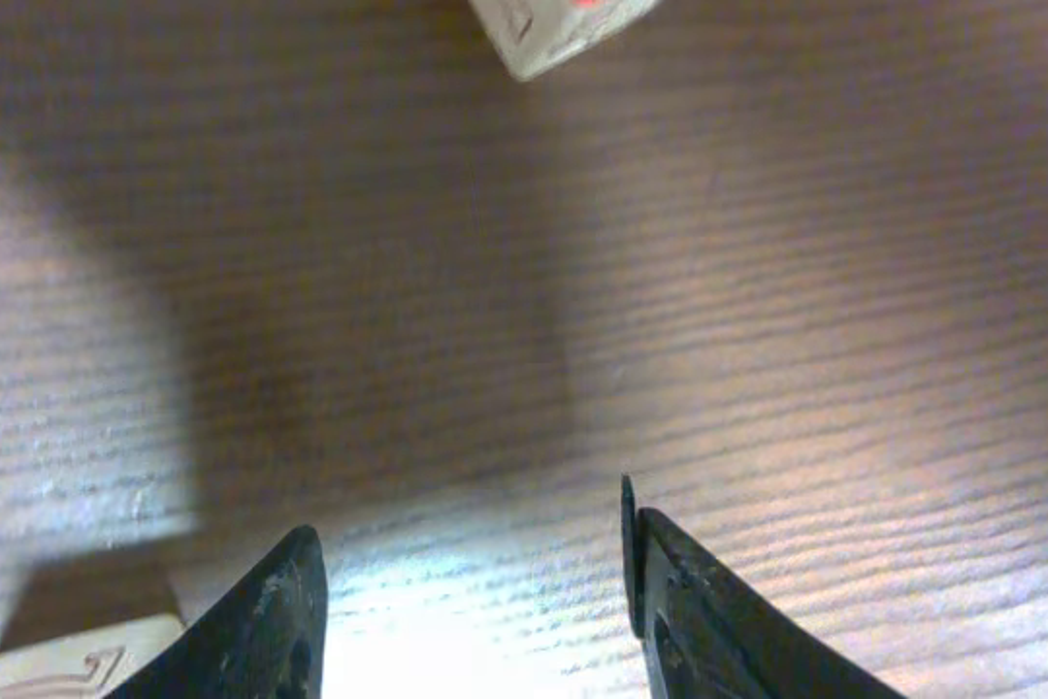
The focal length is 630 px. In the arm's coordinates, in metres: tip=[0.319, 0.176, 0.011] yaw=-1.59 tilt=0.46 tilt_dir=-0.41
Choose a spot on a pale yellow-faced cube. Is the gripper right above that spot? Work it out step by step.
Pale yellow-faced cube: pixel (542, 30)
Spot straight below the gripper: (439, 536)
Error right in the image ≈ 0.012 m
Error up in the image ≈ 0.083 m
Image right, in the arm's axes = (cos(yaw), sin(yaw)) = (cos(-1.59), sin(-1.59)) = (-0.019, -1.000)
Image up, in the arm's axes = (-sin(yaw), cos(yaw)) = (1.000, -0.019)
Move = error right × image right + error up × image up = 0.012 × (-0.019, -1.000) + 0.083 × (1.000, -0.019) = (0.083, -0.014) m
New position = tip + move = (0.319, 0.176) + (0.083, -0.014) = (0.402, 0.162) m
Length of the move = √(0.083² + (-0.014)²) = 0.084 m
Lined up (within 0.02 m)? 0.084 ≥ 0.02, so no
